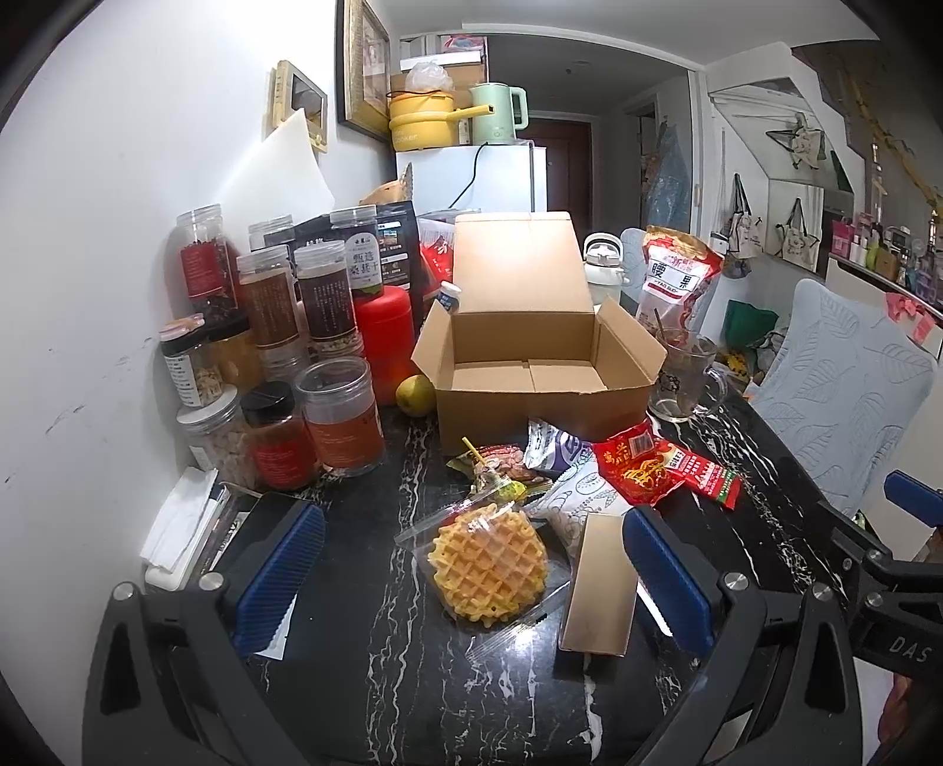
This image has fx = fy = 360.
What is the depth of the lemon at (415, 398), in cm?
46.3
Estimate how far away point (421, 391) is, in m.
0.450
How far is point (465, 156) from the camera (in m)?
1.001
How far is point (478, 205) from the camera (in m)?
1.096
